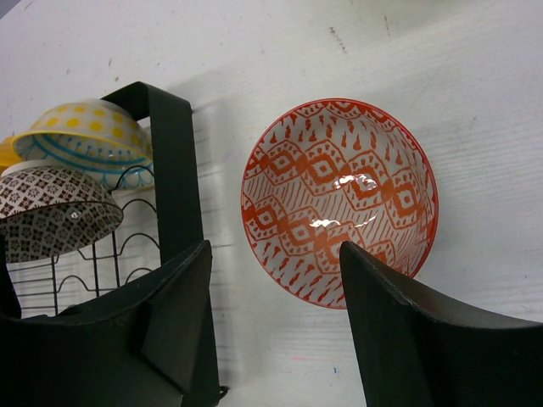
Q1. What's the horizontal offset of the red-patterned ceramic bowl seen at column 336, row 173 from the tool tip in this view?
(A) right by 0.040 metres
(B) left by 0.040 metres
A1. (A) right by 0.040 metres

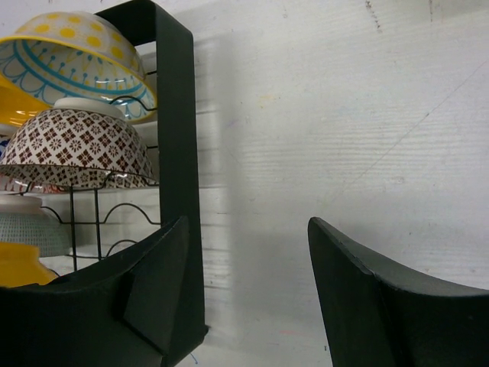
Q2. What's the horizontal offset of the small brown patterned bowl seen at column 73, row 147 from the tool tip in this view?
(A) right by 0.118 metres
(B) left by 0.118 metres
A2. (B) left by 0.118 metres

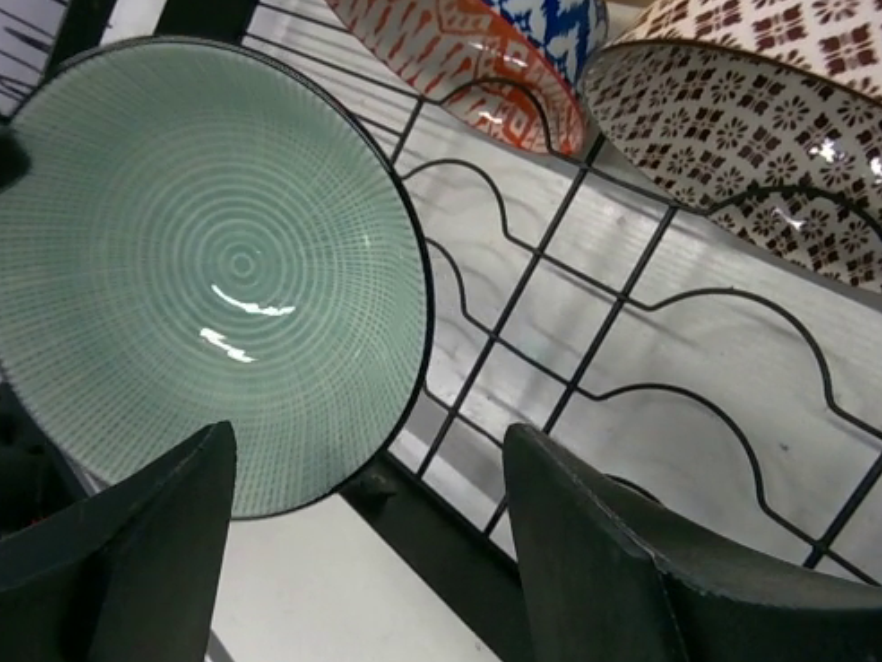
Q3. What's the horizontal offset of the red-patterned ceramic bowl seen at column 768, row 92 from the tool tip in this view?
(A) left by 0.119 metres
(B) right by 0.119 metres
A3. (B) right by 0.119 metres

